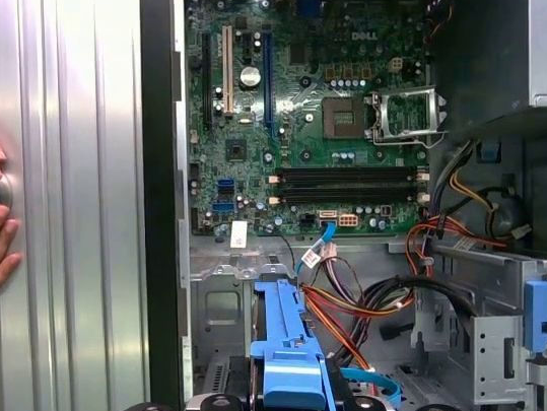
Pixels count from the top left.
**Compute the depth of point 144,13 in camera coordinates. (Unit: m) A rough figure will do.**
about 0.25 m

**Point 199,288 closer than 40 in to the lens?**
yes

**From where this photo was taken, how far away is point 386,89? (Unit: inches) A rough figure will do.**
about 16 in

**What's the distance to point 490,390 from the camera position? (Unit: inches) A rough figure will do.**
about 11 in

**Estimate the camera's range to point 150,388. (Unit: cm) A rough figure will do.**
about 25 cm

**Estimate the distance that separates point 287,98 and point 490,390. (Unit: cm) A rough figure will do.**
about 30 cm

